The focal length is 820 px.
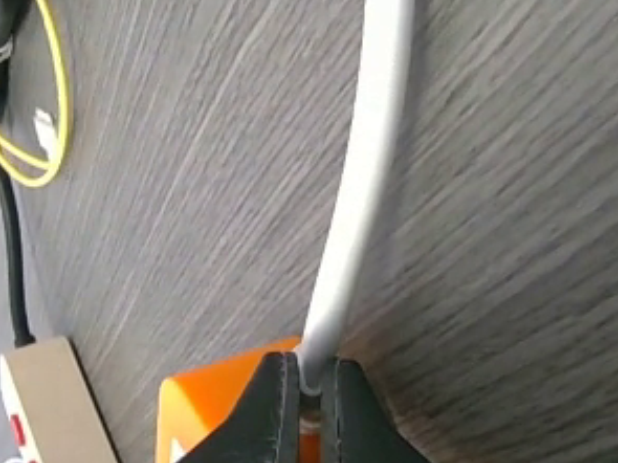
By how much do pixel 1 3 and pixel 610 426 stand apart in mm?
267

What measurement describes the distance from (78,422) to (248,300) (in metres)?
0.175

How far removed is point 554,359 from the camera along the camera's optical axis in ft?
0.372

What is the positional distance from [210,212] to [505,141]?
0.346 feet

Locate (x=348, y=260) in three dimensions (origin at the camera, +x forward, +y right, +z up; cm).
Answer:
(14.2, 0.7, -0.5)

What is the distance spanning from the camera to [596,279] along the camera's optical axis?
10.5 centimetres

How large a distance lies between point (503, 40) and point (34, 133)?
0.273 meters

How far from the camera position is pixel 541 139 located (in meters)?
0.108

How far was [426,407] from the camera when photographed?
0.466ft

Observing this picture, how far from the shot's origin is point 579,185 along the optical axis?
10.5 centimetres

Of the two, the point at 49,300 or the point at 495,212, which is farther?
the point at 49,300

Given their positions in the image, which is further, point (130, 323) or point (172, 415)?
point (130, 323)

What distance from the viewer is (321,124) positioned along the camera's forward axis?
155 millimetres

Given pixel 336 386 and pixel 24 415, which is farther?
pixel 24 415

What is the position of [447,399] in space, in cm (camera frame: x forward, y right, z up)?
(13.6, 2.3, -2.8)

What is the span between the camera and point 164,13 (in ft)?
0.682

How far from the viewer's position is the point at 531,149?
0.362 ft

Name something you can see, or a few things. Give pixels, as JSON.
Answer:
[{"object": "orange strip", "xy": [208, 409]}, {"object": "white cable", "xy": [382, 93]}]
